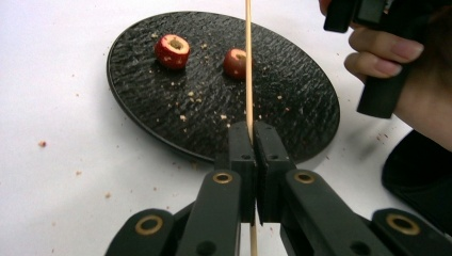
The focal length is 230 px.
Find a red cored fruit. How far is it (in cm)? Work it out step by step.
Pixel: (172, 47)
Opposite edges: (157, 43), (187, 59)
Apparent size = √((187 - 157)² + (59 - 43)²) = 34 px
Real size ≈ 2.8 cm
Distance = focal length · real size / apparent size = 230 · 2.8 / 34 = 18.9 cm
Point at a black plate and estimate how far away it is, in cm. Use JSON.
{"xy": [295, 98], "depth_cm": 22.3}
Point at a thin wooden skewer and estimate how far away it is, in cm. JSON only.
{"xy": [253, 234], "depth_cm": 9.0}
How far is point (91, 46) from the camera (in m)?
0.22
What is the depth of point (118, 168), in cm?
14.9
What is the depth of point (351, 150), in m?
0.21
